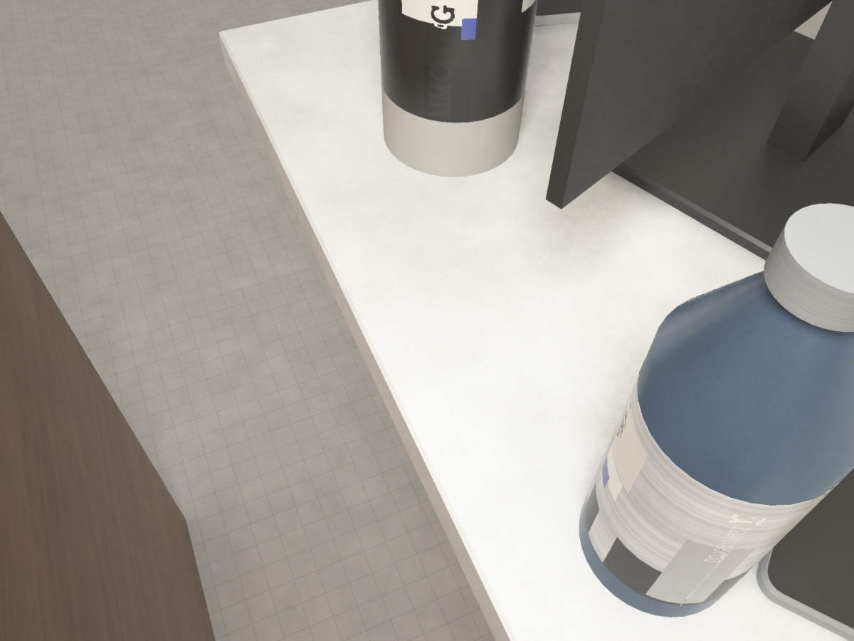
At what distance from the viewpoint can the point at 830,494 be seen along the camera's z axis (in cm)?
31.1

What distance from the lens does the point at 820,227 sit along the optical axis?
17.4cm

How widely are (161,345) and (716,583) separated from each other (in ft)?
3.820

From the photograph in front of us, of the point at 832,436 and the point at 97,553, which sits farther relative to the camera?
the point at 97,553

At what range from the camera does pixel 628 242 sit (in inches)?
16.33

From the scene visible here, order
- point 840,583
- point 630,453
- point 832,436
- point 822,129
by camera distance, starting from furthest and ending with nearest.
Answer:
point 822,129 > point 840,583 > point 630,453 > point 832,436

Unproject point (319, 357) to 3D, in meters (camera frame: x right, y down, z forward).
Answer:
(-0.187, 0.065, 1.261)

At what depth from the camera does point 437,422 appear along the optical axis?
1.115ft

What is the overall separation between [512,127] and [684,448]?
0.922 feet

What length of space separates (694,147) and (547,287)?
0.148 metres

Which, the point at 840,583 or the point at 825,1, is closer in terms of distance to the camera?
the point at 840,583

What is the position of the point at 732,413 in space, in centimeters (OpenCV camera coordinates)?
(8.0, 2.4, 19.2)

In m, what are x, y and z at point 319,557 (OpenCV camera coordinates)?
(-0.153, 0.339, 1.044)

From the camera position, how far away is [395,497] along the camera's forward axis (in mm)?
1103

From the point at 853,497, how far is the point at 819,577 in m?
0.043

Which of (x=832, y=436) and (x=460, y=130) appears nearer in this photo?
(x=832, y=436)

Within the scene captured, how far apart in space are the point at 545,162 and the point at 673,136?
3.26 inches

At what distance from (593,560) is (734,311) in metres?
0.141

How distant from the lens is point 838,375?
0.593 ft

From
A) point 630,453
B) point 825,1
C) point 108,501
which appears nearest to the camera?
point 630,453

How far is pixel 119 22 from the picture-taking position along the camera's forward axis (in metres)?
1.925

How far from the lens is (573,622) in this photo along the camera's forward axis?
11.23 inches

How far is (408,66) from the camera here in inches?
15.68
